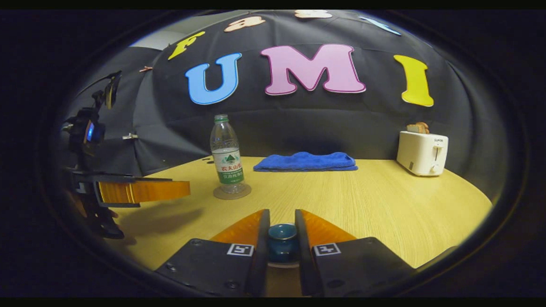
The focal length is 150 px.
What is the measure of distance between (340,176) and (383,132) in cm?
29.6

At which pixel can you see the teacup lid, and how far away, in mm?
[282, 235], 97 mm

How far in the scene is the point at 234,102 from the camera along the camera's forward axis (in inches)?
24.99

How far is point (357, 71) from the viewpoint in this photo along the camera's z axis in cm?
42.5

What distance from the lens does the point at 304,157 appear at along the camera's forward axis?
23.32 inches

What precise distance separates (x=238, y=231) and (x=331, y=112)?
0.558m

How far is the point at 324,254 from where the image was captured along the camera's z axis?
0.191 feet

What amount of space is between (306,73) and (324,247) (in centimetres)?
60.6

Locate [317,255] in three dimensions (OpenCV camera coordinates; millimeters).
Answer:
(22, 60, 59)

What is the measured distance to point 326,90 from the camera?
49.7 centimetres

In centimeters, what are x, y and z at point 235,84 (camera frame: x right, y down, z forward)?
(-17.1, -35.1, 59.4)

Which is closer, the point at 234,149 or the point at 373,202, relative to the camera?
the point at 373,202

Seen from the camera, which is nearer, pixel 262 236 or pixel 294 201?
pixel 262 236

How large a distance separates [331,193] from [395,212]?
6.58 inches

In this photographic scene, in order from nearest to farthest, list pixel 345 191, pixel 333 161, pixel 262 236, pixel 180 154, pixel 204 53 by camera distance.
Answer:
1. pixel 262 236
2. pixel 345 191
3. pixel 333 161
4. pixel 204 53
5. pixel 180 154

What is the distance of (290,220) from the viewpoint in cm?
24.6

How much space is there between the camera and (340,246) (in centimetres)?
6.3

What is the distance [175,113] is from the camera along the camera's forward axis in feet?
2.494
